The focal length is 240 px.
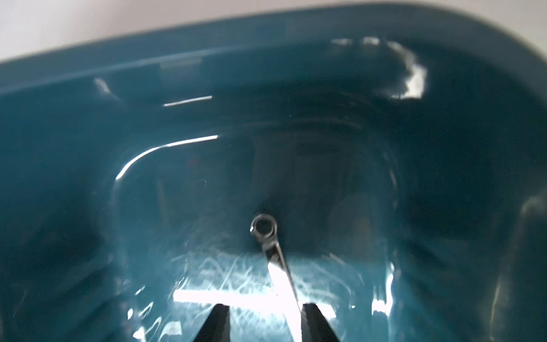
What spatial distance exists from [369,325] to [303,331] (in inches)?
2.01

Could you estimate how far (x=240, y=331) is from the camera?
0.391 ft

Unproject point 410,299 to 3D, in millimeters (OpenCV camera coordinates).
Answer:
(65, 57, 116)

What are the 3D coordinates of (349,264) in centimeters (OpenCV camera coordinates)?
(3.6, 4.2, 11.6)

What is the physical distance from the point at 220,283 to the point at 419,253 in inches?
3.70

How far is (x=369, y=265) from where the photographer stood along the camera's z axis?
0.116 meters

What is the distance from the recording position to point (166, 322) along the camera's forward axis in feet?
0.391

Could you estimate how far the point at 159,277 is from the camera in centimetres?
11.5

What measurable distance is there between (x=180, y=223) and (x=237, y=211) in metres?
0.028

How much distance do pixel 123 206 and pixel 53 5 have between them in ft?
0.277

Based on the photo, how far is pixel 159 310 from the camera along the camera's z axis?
11.8cm

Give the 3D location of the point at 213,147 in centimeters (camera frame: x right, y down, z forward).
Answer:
(-2.7, -1.0, 10.4)

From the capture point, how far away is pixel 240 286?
4.56 inches

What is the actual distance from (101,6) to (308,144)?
10.2 cm

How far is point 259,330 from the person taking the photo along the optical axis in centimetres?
11.9

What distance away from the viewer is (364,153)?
108mm

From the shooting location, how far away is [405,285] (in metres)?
0.117

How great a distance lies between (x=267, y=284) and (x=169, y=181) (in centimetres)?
6.5
